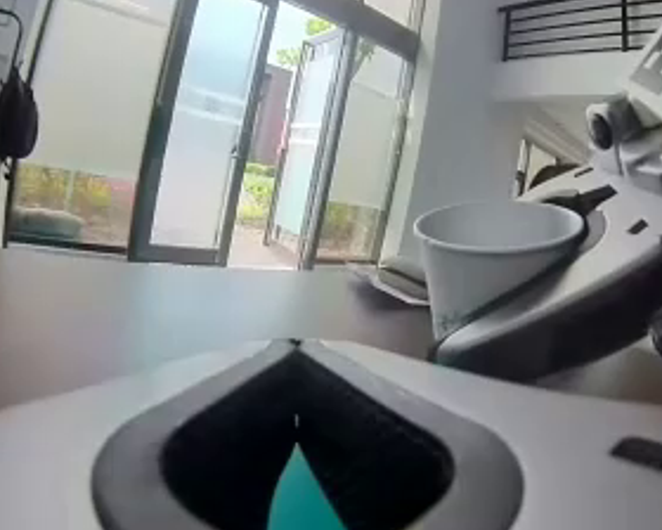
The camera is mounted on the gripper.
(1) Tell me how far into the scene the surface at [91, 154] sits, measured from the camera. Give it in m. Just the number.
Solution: 2.05
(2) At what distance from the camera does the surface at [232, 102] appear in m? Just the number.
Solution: 2.49
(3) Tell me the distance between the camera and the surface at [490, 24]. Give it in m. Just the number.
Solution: 3.54
